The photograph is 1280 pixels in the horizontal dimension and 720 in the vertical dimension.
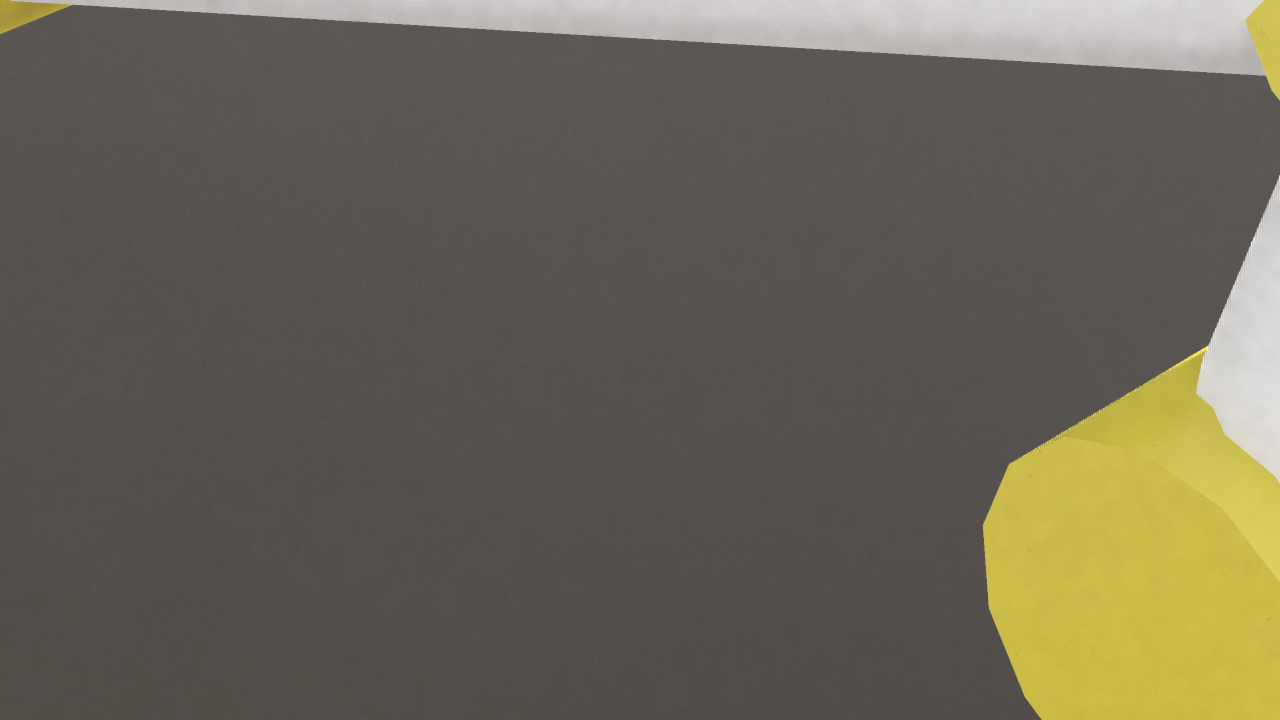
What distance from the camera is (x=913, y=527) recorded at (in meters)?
0.899

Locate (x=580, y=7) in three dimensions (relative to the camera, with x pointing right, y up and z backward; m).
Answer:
(-0.008, 0.047, -0.435)

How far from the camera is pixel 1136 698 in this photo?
0.455 m

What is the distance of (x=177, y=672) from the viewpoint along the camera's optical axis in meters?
1.017

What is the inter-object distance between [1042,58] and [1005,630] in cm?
9.8

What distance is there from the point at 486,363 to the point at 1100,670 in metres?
0.460

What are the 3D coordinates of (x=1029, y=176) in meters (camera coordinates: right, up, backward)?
(0.097, 0.046, -0.817)

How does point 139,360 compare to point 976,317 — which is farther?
point 139,360

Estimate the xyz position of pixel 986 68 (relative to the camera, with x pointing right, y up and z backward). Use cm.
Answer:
(8.4, 7.1, -80.1)

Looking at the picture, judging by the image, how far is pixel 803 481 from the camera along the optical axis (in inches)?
35.40

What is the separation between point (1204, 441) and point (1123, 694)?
0.141ft

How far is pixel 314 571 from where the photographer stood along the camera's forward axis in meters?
0.973

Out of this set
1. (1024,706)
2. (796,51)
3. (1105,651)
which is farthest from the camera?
(1024,706)

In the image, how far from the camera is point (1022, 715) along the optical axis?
0.931 meters

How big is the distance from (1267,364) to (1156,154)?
386 millimetres

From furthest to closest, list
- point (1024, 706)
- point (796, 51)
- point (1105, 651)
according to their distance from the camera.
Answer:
1. point (1024, 706)
2. point (796, 51)
3. point (1105, 651)

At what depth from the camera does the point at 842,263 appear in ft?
2.787

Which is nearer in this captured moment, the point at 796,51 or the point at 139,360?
the point at 796,51

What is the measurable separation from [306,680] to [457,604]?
6.7 cm

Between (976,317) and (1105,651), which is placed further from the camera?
(976,317)

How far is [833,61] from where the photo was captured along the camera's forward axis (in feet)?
2.663

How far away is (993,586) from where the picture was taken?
0.470 metres

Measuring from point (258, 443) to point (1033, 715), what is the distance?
234mm
